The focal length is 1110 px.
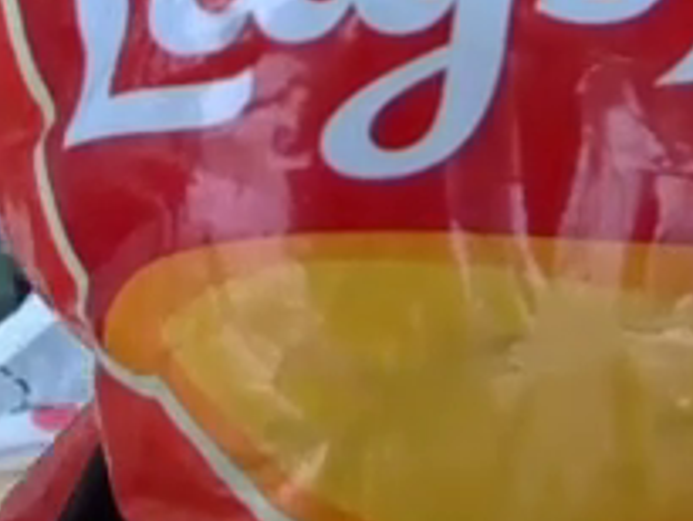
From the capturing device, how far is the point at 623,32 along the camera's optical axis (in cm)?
5.9

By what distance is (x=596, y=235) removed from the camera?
6.0 centimetres

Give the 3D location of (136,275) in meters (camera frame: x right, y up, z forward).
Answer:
(-0.012, -0.001, 0.063)

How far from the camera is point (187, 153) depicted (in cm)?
6.1

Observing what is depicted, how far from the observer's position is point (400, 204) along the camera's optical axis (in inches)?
2.34

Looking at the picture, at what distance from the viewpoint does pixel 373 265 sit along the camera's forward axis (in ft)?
0.20

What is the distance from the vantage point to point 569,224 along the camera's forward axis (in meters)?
0.06

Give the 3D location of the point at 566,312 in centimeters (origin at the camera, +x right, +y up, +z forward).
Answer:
(1.2, -0.3, 6.1)

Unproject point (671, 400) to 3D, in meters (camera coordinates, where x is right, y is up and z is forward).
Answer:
(0.019, -0.008, 0.063)

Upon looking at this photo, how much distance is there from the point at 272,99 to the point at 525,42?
0.045 ft

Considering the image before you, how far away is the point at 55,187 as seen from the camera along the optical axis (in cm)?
6.4

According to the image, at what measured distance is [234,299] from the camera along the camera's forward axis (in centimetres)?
6.2

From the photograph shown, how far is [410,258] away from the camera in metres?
0.06
